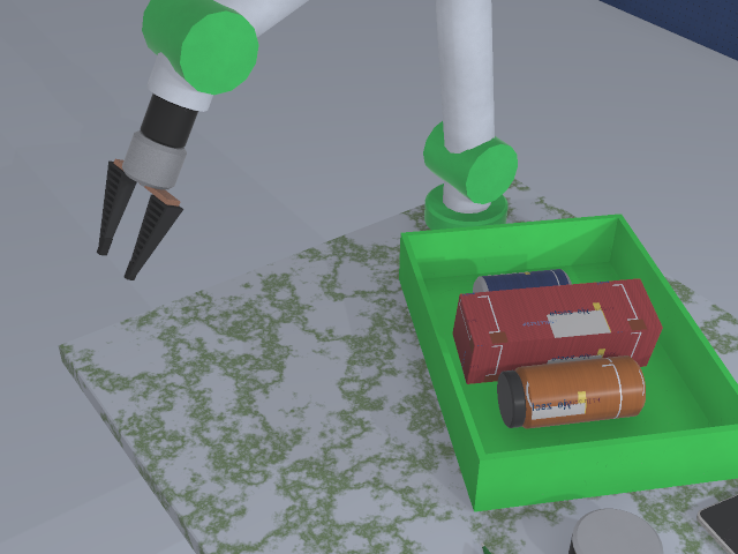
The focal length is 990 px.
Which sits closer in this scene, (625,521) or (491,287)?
(625,521)

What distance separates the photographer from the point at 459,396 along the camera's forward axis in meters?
1.036

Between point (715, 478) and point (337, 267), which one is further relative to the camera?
point (337, 267)

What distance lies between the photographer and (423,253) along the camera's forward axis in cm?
129.6

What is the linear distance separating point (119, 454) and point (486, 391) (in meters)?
1.098

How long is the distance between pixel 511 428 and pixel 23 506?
3.859ft

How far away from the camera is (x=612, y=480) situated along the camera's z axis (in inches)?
40.01

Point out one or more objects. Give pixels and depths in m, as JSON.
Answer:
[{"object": "box", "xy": [554, 327], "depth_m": 1.087}, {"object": "jar", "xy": [571, 392], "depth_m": 1.064}]

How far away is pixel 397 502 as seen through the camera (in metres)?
1.017

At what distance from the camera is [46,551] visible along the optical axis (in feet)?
5.958

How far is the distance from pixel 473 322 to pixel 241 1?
1.381ft

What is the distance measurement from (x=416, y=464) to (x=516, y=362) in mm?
159

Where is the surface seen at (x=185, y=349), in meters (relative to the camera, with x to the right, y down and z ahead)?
(-0.224, 0.088, 1.206)

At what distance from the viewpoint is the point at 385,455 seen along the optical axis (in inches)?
42.12

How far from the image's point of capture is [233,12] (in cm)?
102.0

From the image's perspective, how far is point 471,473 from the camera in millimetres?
1006

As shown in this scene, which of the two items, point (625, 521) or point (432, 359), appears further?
point (432, 359)

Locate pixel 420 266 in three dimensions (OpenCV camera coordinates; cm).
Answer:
(6.8, -1.4, 130.8)
